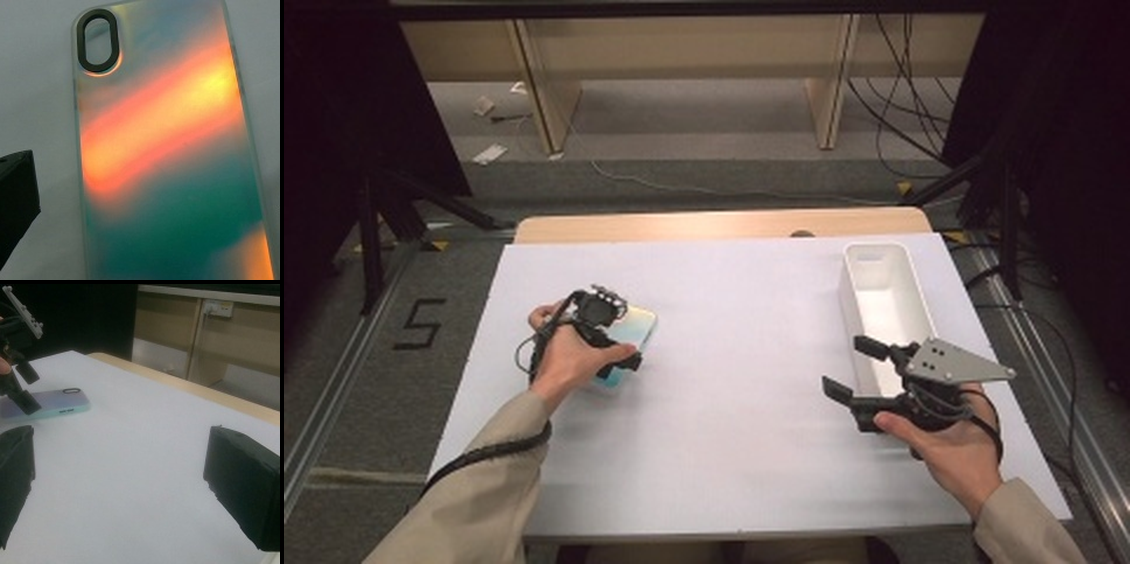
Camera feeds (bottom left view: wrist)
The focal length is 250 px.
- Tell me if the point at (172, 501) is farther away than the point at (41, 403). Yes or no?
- no
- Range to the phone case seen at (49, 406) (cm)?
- about 40.3 cm
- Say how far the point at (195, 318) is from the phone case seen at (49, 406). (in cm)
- about 150.9 cm
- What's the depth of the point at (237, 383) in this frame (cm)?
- about 225.9 cm
